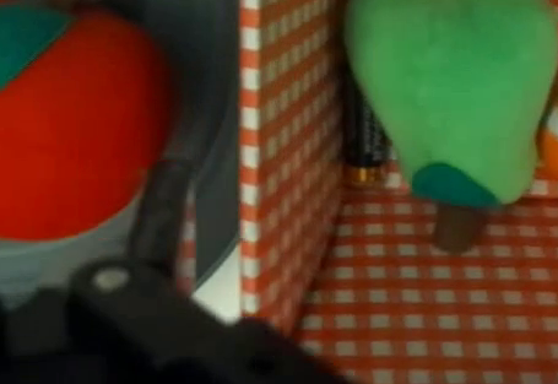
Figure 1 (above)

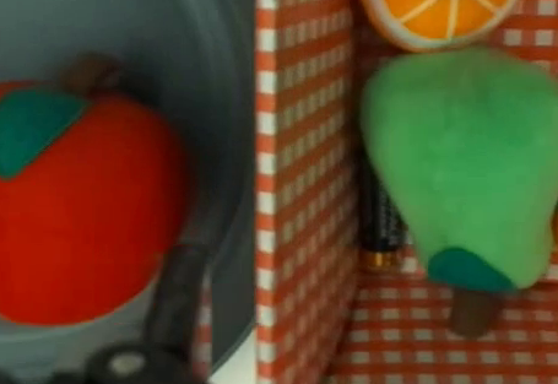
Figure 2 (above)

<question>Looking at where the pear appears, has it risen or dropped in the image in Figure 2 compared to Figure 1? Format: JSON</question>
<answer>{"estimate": "dropped"}</answer>
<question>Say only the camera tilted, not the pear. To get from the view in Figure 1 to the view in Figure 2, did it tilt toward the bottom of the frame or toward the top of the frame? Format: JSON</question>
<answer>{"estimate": "toward the top of the frame"}</answer>
